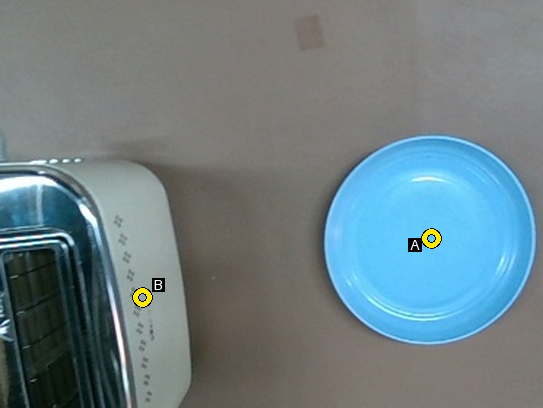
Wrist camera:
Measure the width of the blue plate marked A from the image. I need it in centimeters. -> 20.3 centimeters
